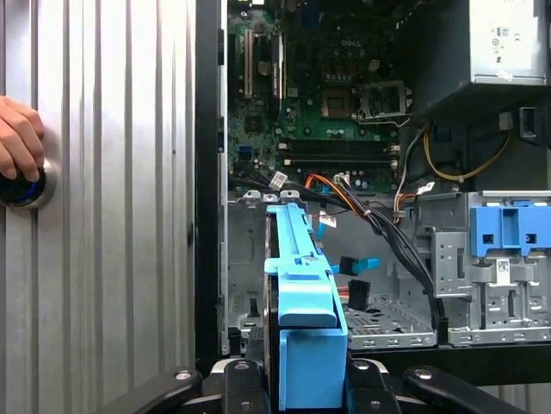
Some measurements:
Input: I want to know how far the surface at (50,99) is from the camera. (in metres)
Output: About 0.445 metres.
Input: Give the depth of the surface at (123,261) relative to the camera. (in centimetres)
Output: About 44.8 centimetres.
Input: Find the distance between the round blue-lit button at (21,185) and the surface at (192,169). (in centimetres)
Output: About 20.1 centimetres.
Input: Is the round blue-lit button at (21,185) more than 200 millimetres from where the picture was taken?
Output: Yes.
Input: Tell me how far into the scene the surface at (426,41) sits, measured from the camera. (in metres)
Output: About 0.402 metres.
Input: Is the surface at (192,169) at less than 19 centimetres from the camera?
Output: No.
